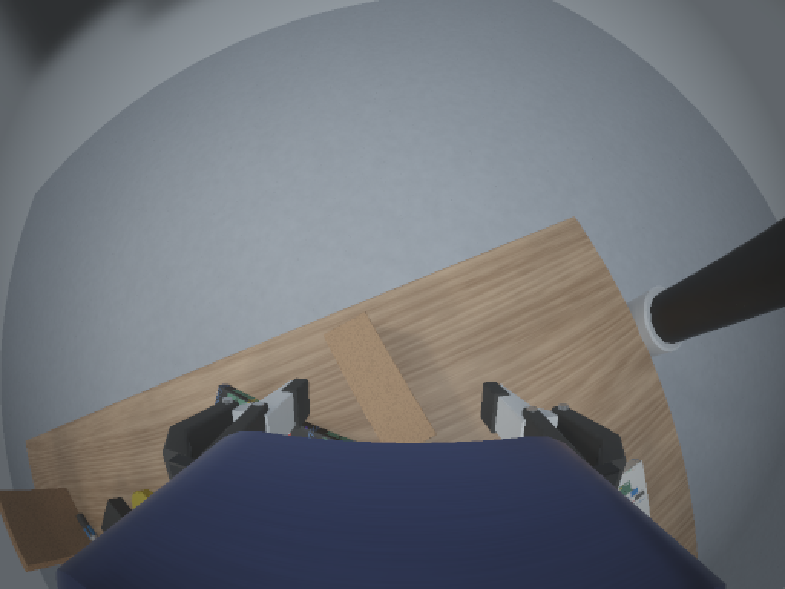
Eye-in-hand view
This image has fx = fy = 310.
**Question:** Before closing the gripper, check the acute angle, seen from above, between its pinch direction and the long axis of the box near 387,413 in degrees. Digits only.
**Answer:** 59

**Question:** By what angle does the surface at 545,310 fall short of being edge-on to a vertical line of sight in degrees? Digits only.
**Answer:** 90

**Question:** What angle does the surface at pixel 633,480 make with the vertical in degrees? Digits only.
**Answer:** 90

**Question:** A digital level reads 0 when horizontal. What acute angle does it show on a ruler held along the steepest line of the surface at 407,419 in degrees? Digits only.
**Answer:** 0

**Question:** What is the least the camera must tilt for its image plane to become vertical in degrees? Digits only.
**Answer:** 70

